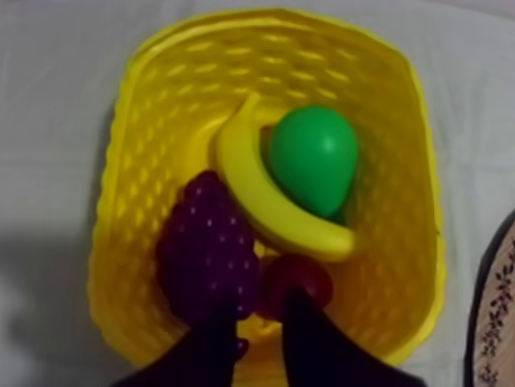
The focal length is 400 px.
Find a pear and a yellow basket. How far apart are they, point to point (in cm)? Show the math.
Pear: at (313, 160), depth ≈ 28.6 cm
Yellow basket: at (173, 102), depth ≈ 30.1 cm
Difference across the image ≈ 11.4 cm
Depth difference = 30.1 - 28.6 = 1.5 cm
Distance = √(difference across the image² + depth difference²) = √(11.4² + 1.5²) = 11.5 cm
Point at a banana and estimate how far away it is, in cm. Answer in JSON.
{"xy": [261, 197], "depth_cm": 29.2}
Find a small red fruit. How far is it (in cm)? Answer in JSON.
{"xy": [302, 277], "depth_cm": 27.0}
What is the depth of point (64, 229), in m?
0.321
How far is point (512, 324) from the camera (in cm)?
29.0
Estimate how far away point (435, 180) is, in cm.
23.0
